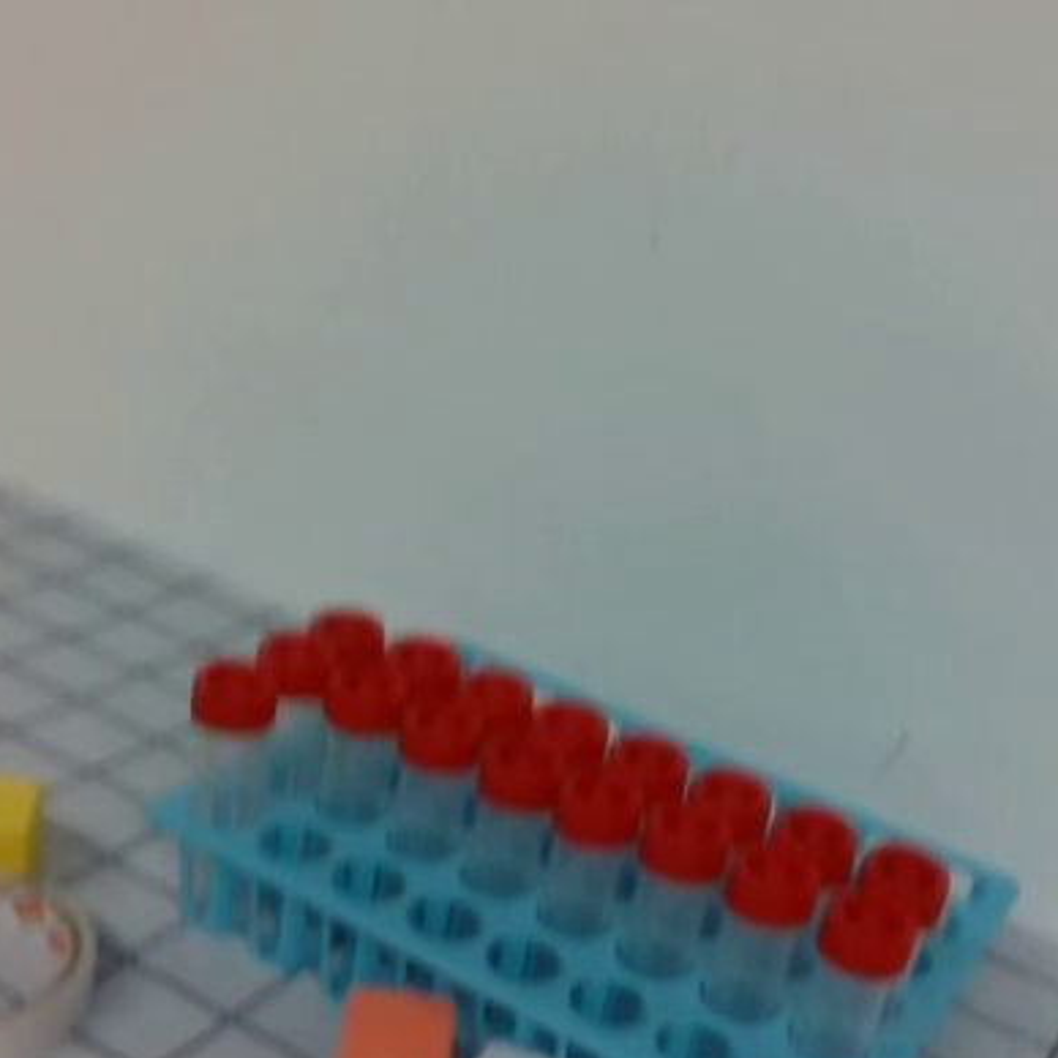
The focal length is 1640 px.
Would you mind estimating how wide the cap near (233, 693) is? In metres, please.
~0.028 m

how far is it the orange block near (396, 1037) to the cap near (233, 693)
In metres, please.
~0.129 m

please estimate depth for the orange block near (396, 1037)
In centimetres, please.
~50.7 cm

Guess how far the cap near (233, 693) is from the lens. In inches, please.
~21.7 in

